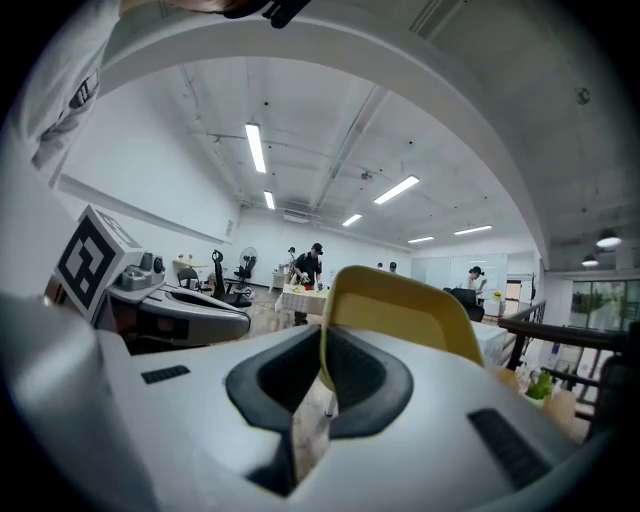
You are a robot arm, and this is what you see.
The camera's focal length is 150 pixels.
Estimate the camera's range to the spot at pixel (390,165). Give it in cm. 291.2
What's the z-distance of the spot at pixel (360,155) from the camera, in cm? 280.8
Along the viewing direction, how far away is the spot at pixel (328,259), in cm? 582.0
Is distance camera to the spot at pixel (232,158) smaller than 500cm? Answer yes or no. yes
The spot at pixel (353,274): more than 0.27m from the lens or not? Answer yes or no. no
